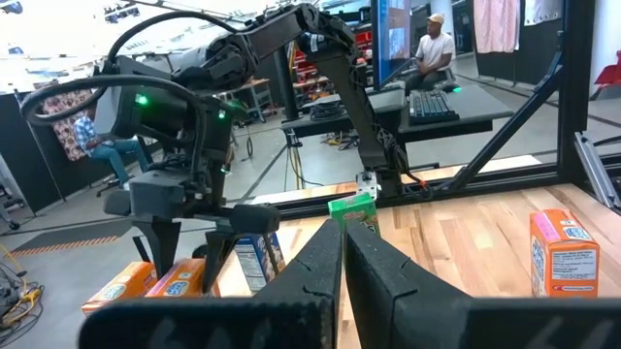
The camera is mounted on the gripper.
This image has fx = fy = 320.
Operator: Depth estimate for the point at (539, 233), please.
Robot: 34.6 centimetres.
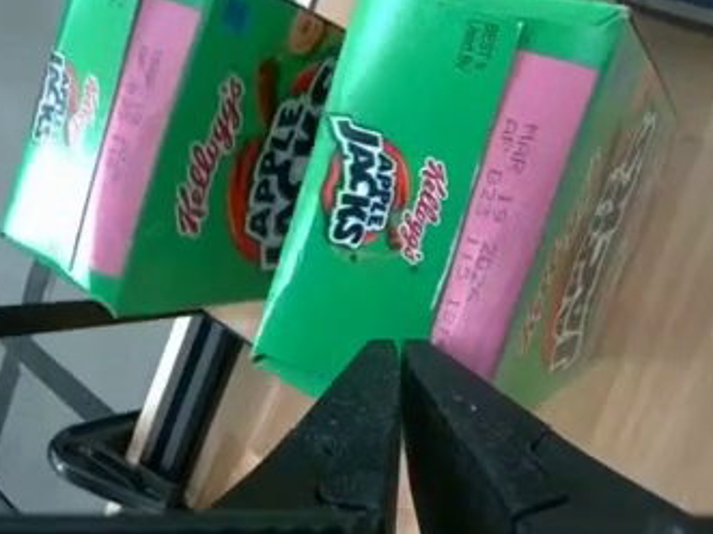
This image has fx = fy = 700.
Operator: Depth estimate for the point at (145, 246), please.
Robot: 13.9 centimetres.
